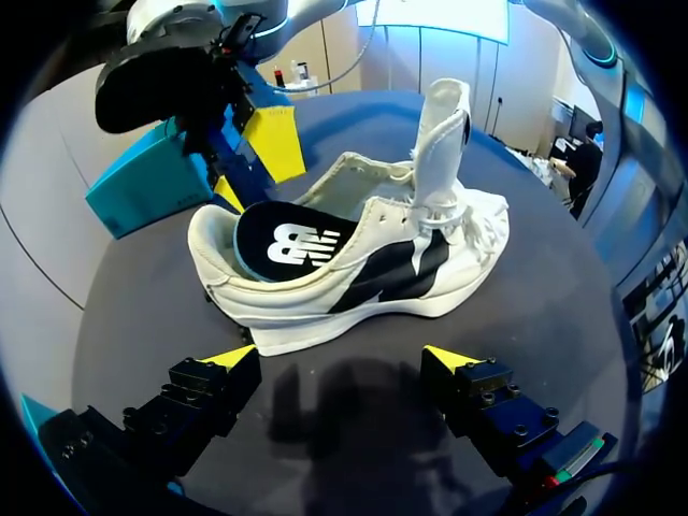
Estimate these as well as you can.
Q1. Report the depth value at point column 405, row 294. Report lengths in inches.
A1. The depth is 6.2 in.

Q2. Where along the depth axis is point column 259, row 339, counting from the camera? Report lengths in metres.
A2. Depth: 0.165 m.

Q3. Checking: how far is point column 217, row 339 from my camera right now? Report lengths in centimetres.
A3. 19.0 cm, roughly.

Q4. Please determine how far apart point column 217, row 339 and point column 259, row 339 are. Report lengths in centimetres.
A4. About 6.3 cm, straight-line.

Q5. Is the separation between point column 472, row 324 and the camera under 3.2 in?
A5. nope

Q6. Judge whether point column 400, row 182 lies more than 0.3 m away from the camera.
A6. nope

